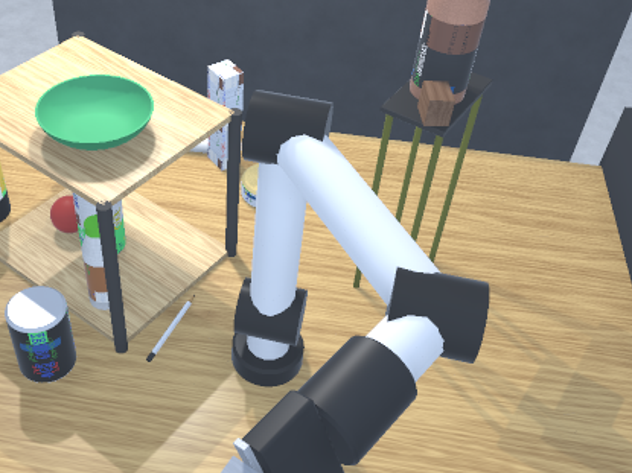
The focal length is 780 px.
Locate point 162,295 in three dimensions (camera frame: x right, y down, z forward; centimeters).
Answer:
(-21.6, 8.3, 108.2)

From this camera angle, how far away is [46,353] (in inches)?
36.55

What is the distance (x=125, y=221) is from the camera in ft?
3.873

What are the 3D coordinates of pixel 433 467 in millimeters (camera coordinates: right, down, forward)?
(138, 275, 949)

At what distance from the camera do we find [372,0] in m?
1.445

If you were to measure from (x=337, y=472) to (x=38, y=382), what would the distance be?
50.3 centimetres

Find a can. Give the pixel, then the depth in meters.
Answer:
(41,333), 0.901 meters

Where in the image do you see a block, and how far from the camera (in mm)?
[436, 104], 876 mm

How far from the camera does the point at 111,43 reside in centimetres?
155.3

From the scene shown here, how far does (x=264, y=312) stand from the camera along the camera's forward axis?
931mm

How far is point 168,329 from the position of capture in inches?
41.12

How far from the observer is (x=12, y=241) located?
1.127m

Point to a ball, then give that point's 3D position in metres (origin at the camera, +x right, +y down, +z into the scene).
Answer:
(64,215), at (-0.366, -0.031, 1.111)

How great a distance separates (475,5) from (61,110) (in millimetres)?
498

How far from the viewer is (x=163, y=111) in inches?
38.39

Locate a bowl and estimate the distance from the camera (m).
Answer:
[95, 111], 0.956 m
